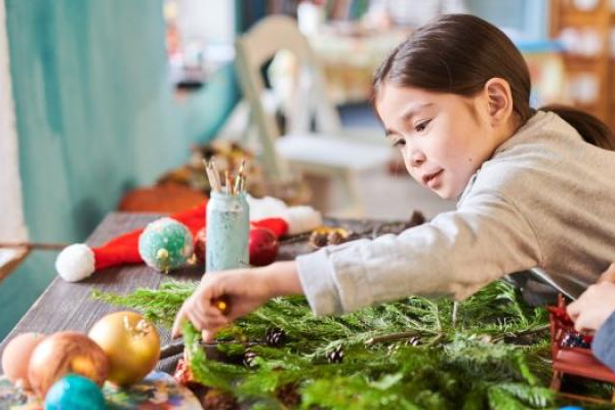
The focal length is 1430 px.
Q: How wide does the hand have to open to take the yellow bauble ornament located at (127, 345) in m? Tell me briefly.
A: Maybe 0.08 m.
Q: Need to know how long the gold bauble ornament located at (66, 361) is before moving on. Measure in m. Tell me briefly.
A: Maybe 0.08 m.
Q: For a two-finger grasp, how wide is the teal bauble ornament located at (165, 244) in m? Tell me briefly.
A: The teal bauble ornament located at (165, 244): about 0.07 m.
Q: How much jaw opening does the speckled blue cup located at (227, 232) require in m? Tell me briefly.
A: The speckled blue cup located at (227, 232): about 0.05 m.
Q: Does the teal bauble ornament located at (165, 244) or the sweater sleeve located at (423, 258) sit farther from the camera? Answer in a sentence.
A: The teal bauble ornament is more distant.
